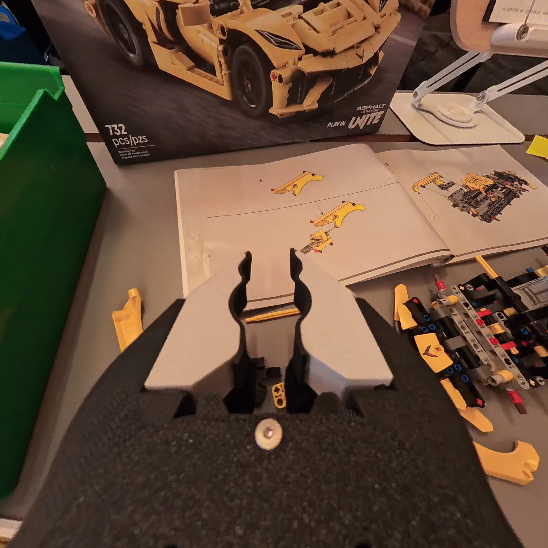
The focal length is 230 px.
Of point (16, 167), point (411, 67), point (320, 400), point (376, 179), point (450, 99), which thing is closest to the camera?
point (320, 400)

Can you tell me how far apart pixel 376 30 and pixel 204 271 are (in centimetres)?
32.5

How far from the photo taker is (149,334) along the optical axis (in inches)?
3.08

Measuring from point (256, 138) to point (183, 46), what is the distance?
11.6 centimetres

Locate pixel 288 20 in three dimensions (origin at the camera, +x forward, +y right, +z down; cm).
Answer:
(22.3, 1.5, -24.6)

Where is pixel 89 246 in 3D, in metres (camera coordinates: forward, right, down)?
(0.219, -0.176, -0.027)

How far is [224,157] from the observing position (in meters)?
0.305

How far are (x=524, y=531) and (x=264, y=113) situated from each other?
42.7 centimetres

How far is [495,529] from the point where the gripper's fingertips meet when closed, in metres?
0.133

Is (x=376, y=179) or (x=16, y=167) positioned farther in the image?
(x=376, y=179)

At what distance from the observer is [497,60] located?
8.990 ft

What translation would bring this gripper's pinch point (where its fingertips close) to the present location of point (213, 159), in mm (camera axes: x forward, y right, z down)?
(147, -79, -134)

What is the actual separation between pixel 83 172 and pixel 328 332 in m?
0.258

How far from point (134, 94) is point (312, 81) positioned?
197mm

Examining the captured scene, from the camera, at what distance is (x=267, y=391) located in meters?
0.175

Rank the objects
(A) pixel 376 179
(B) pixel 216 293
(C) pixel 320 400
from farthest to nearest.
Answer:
1. (A) pixel 376 179
2. (B) pixel 216 293
3. (C) pixel 320 400

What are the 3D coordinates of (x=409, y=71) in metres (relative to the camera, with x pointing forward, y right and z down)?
(2.161, 1.273, -1.900)

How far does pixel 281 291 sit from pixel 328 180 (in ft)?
0.541

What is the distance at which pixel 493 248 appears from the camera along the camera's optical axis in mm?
264

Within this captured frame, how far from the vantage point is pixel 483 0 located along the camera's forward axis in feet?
0.792

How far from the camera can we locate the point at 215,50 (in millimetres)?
221

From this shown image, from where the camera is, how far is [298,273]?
0.415 feet

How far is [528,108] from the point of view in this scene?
48.4cm

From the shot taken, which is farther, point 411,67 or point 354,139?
point 411,67

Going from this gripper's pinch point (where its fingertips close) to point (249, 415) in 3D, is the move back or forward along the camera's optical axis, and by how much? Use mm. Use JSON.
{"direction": "back", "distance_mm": 100}

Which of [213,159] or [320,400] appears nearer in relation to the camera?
[320,400]

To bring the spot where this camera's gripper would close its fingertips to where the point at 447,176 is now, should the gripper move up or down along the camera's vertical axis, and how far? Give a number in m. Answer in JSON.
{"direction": "up", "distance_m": 0.125}
